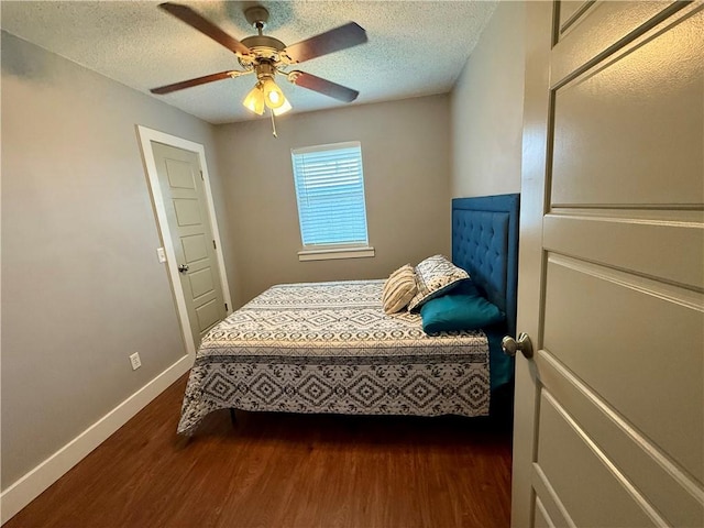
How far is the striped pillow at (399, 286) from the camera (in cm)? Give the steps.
Endpoints: (414, 267), (384, 312)
True size ≈ 38.1 cm
Apparent size = √((414 - 384)² + (312 - 267)²) = 54 px
Focal length ≈ 290 px
Depth = focal length × true size / apparent size = 290 × 38.1 / 54 = 204.6 cm
